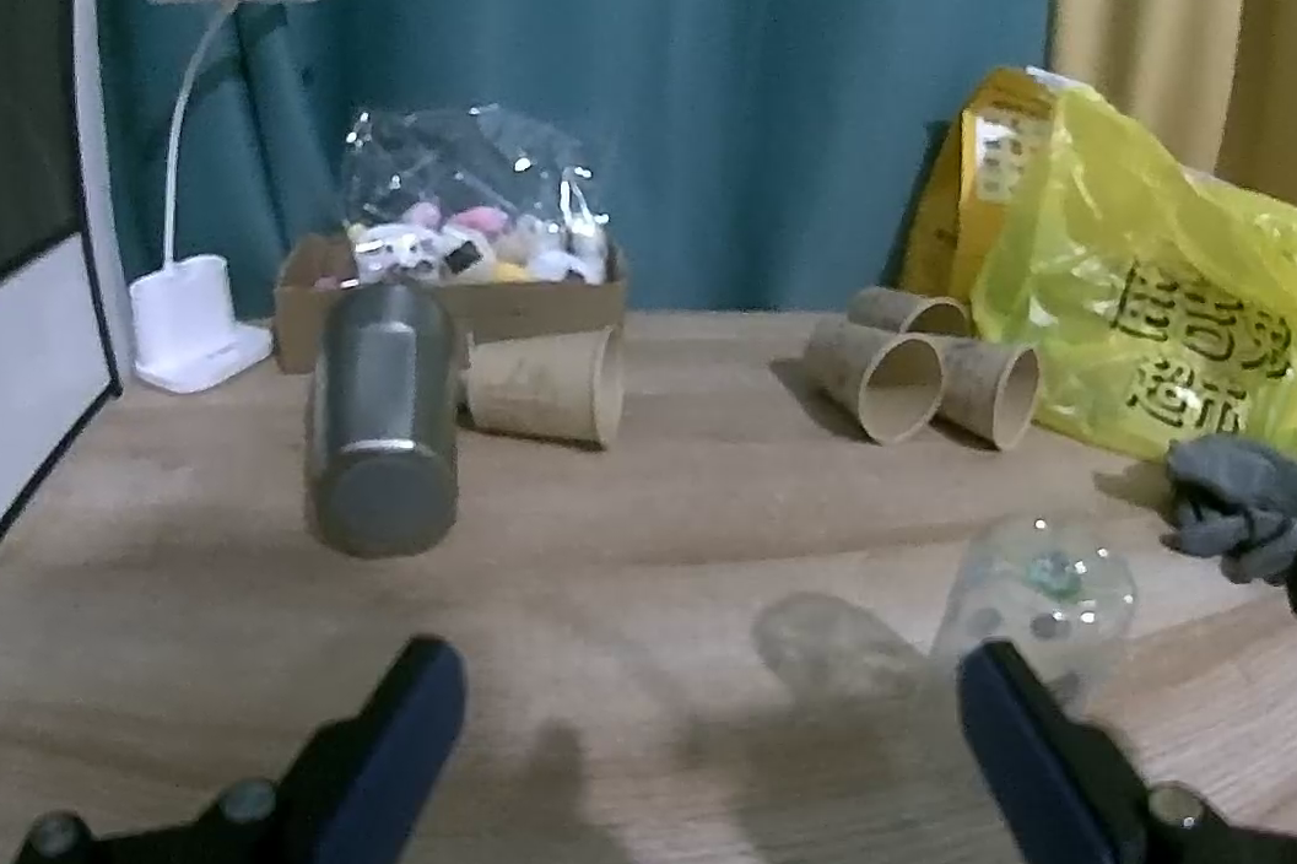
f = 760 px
Prompt: Suppose the brown paper cup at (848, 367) and the white lamp swapped spots. In the image, which side of the brown paper cup would the white lamp then be on: left or right?
Response: Right

Prompt: In the horizontal range covered by the brown paper cup and the white lamp, is the white lamp at the right or left end?
Response: Left

